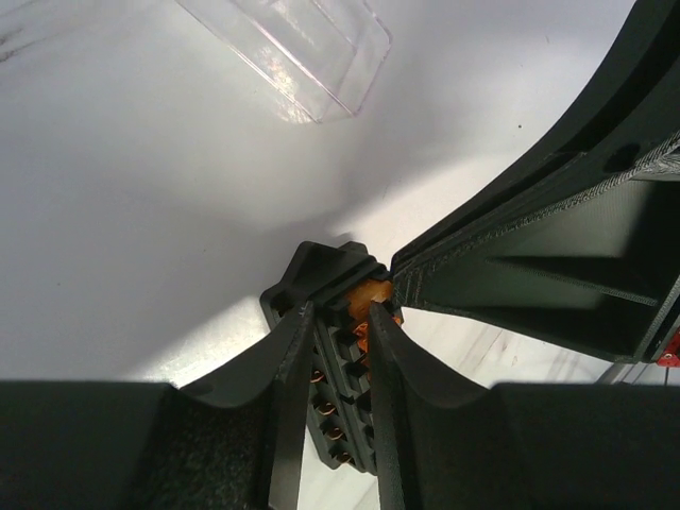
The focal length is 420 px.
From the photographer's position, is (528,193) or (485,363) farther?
(485,363)

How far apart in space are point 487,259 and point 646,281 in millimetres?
47

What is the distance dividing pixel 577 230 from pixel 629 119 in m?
0.033

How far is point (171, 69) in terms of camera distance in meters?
0.129

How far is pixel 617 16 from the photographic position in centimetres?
33.3

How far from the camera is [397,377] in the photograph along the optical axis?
88 millimetres

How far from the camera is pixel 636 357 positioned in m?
0.129

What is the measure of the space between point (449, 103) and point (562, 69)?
131 mm

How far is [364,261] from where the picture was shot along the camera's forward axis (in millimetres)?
163

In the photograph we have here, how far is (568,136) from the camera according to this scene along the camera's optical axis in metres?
0.132

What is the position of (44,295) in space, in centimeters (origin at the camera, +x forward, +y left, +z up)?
(11.8, 8.5, -1.1)

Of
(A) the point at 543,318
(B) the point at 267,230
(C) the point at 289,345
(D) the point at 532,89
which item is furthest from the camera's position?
(D) the point at 532,89

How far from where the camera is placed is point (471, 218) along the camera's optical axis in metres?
0.146

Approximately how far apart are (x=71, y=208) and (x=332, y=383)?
107 mm

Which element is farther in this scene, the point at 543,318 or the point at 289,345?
the point at 543,318

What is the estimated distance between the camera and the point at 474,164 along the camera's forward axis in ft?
0.786

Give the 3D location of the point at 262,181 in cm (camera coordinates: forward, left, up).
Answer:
(15.6, 2.9, 2.8)

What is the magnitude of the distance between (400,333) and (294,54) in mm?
110

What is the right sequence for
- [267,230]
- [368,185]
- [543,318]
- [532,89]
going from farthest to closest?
[532,89]
[368,185]
[267,230]
[543,318]

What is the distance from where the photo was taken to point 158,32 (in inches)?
4.94

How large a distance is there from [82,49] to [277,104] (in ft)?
0.207

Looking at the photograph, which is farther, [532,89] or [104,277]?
[532,89]

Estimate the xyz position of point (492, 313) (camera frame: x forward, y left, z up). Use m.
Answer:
(0.142, -0.052, -0.020)
